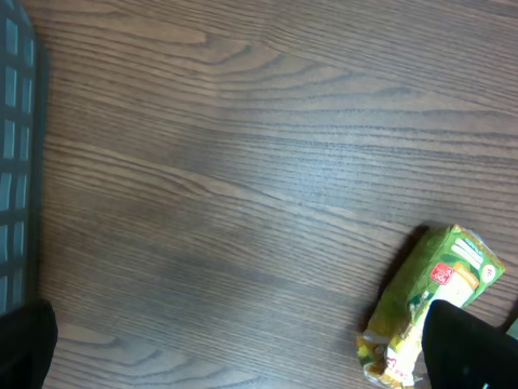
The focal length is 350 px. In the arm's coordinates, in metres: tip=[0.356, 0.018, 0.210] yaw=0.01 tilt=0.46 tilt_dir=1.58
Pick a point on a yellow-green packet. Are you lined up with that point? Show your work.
Yellow-green packet: at (450, 269)
Spot straight below the gripper: (233, 234)
Offset right in the image ≈ 0.163 m
Offset up in the image ≈ -0.020 m
Image right, in the arm's axes = (cos(yaw), sin(yaw)) = (cos(0.01), sin(0.01)) = (1.000, 0.010)
Image up, in the arm's axes = (-sin(yaw), cos(yaw)) = (-0.010, 1.000)
Move = offset right × image right + offset up × image up = 0.163 × (1.000, 0.010) + (-0.020) × (-0.010, 1.000) = (0.163, -0.018) m
New position = tip + move = (0.356, 0.018) + (0.163, -0.018) = (0.519, 0.000) m
Distance to move = √(0.163² + (-0.018)²) = 0.164 m
Lined up (within 0.02 m)? 0.164 ≥ 0.02, so no
